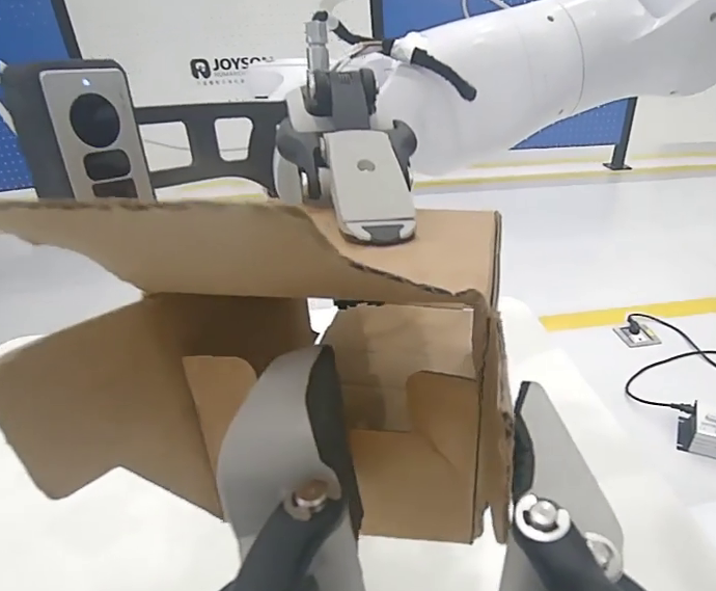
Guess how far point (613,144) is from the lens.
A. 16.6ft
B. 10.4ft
B
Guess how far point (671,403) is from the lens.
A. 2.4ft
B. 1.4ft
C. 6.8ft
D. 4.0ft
D
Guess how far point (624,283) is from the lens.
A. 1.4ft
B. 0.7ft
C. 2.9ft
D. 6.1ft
D
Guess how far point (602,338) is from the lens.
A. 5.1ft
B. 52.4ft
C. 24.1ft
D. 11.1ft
A
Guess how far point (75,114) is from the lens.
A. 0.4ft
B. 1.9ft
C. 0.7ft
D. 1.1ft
C
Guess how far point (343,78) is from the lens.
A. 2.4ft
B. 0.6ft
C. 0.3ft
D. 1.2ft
B
